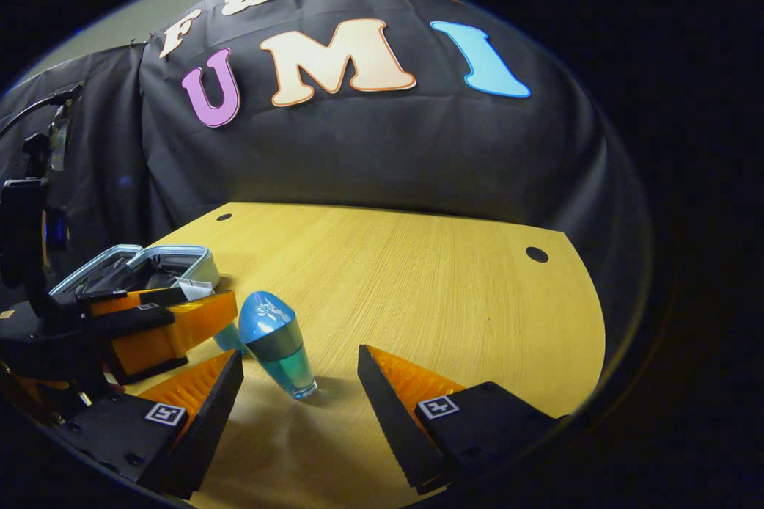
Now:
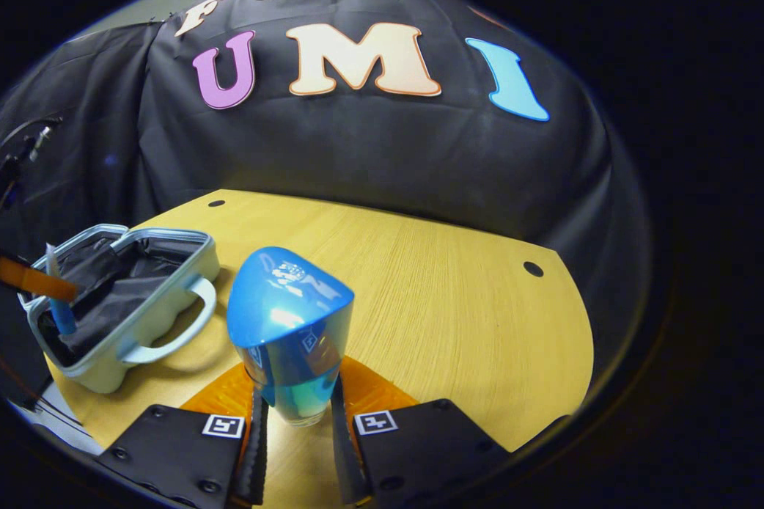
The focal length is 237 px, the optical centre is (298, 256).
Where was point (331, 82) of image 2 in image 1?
[309, 89]
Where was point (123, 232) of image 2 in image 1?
[137, 250]
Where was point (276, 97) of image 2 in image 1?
[263, 111]
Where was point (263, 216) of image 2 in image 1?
[266, 225]
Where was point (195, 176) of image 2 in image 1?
[204, 192]
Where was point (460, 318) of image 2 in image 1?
[445, 313]
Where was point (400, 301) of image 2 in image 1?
[384, 297]
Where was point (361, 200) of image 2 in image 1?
[358, 201]
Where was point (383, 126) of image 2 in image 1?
[365, 126]
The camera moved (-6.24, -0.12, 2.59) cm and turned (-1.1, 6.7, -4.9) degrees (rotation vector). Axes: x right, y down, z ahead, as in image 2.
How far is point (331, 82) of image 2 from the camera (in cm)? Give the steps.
Match in image 1: (309, 89)
Lens distortion: too large to triangulate
Depth ≈ 41.5 cm
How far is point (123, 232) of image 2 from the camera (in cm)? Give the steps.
Match in image 1: (137, 250)
Lens distortion: too large to triangulate
Depth ≈ 40.3 cm
